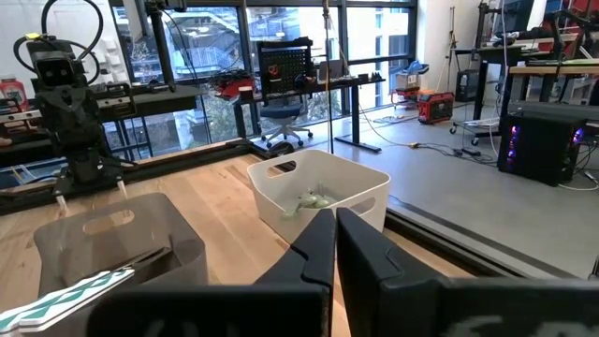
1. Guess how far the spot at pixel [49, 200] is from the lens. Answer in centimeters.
Roughly 60.3 cm from the viewpoint.
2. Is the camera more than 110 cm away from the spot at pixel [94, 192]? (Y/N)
N.
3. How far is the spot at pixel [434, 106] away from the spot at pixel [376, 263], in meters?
Straight line: 4.782 m.
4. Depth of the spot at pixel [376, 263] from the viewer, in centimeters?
Looks like 6.5 cm.
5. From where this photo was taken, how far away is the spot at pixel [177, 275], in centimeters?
I'd say 25.5 cm.
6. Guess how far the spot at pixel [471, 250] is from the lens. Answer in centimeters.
Roughly 35.4 cm.
